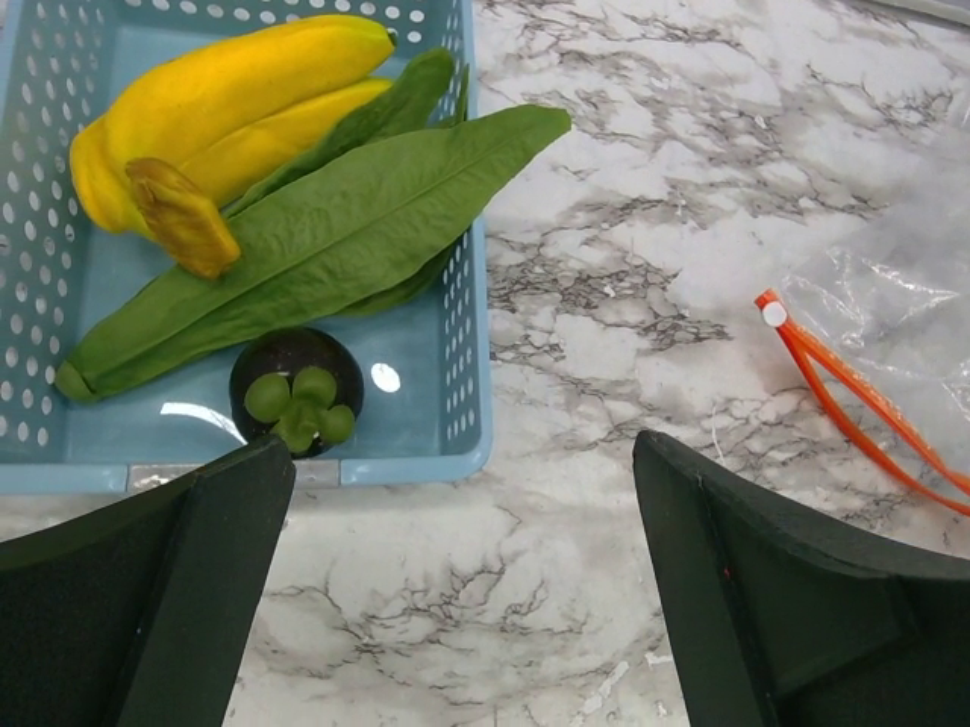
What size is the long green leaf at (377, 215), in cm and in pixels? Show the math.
True size ≈ 26.9 cm
Edge pixels: (60, 385), (566, 115)
Size in the image = √((566 - 60)² + (385 - 115)²) = 574 px
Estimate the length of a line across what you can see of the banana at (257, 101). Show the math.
True size ≈ 17.1 cm
Edge pixels: (77, 192), (390, 35)
Size in the image = √((390 - 77)² + (192 - 35)²) = 350 px
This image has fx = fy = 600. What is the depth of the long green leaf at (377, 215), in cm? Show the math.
Depth = focal length × true size / size in the image = 600 × 26.9 / 574 = 28.1 cm
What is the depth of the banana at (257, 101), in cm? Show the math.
Depth = focal length × true size / size in the image = 600 × 17.1 / 350 = 29.3 cm
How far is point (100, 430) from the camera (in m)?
0.298
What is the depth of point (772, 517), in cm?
8.9
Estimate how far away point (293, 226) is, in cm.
27.7
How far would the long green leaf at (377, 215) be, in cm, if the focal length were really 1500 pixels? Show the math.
Depth = focal length × true size / size in the image = 1500 × 26.9 / 574 = 70.3 cm
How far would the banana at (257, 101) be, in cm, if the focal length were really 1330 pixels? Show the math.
Depth = focal length × true size / size in the image = 1330 × 17.1 / 350 = 65.0 cm
